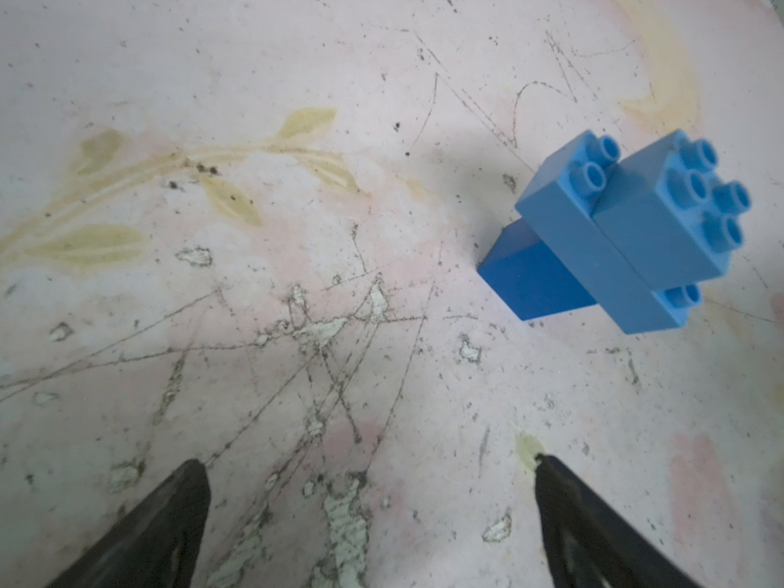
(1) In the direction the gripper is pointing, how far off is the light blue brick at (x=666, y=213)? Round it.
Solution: 3 centimeters
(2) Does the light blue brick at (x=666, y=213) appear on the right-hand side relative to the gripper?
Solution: yes
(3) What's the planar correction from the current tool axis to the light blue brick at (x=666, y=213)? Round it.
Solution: right 8 centimeters / up 6 centimeters
